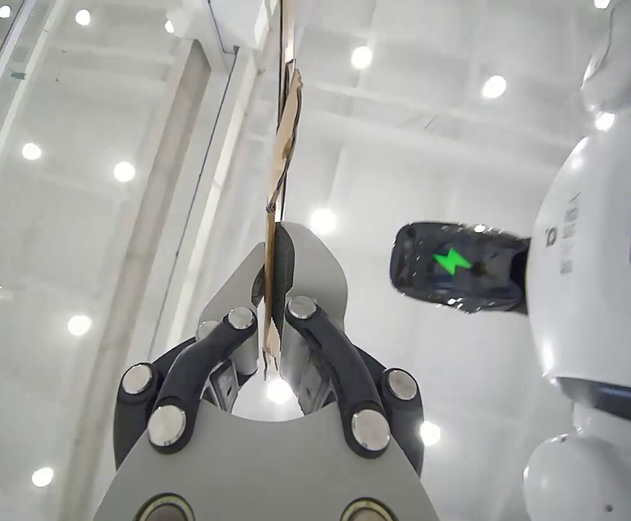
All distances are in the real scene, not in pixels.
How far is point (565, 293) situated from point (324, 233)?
2.608 m

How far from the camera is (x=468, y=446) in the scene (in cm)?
289.3

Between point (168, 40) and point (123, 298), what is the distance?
2948mm

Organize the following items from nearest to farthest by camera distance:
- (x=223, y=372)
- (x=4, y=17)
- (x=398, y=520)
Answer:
(x=398, y=520) → (x=223, y=372) → (x=4, y=17)

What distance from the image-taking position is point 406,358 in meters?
2.860

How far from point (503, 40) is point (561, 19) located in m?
0.764

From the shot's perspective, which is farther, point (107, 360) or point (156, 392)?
point (107, 360)

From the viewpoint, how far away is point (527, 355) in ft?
9.363

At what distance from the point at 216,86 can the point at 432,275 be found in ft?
10.633

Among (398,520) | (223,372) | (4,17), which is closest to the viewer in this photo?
(398,520)

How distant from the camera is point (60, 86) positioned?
2658 mm

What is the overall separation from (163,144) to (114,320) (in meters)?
1.983

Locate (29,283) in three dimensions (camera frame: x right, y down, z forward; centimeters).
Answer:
(-322.9, 28.7, 267.7)

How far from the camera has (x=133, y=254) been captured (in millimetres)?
2758

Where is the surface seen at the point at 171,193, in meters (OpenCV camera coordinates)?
(-1.658, -0.747, 2.919)

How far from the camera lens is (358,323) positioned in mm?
2854

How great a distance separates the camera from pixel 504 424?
2.887 meters

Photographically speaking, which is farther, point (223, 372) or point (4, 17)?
point (4, 17)

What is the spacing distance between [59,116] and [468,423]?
5583 mm

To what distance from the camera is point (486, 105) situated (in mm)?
2833

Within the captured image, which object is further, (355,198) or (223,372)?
(355,198)

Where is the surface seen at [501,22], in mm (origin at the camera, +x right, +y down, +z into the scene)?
(2059, -2579, 2782)

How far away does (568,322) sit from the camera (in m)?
0.261
